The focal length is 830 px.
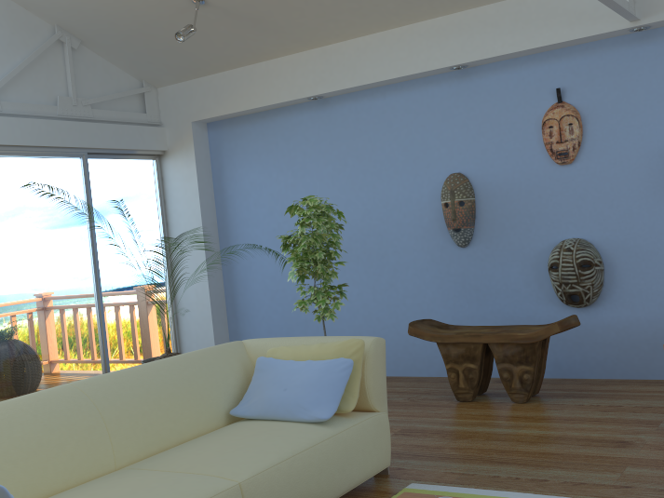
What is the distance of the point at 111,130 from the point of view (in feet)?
21.6

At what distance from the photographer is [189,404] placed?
362cm

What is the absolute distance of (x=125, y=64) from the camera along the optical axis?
6.77 meters

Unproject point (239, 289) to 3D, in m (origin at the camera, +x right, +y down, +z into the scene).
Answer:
(-0.79, 0.34, 7.07)

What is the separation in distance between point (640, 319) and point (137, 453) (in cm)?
346

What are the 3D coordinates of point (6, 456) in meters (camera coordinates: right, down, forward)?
(-1.13, 0.72, 2.84)

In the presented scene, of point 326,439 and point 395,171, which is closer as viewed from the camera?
point 326,439

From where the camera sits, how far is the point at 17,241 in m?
5.83

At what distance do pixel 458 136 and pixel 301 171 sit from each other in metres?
1.38

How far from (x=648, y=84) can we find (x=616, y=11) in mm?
696

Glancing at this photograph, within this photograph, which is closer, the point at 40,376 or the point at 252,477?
the point at 252,477

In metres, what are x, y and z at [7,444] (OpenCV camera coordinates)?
(-1.13, 0.68, 2.87)

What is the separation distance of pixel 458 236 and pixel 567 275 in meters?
0.84

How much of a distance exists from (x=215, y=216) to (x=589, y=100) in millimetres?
3258

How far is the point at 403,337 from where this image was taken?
20.6 feet

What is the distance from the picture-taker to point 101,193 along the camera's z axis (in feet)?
21.7

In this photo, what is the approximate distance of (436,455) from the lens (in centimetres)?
413

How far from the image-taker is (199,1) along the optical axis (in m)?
5.74

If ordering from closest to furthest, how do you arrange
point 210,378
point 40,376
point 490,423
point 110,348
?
point 210,378 → point 490,423 → point 40,376 → point 110,348

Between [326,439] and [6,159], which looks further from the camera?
[6,159]

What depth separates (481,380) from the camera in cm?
525

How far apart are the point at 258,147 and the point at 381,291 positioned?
5.31 feet

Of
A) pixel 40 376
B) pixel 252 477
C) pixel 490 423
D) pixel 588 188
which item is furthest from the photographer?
pixel 40 376
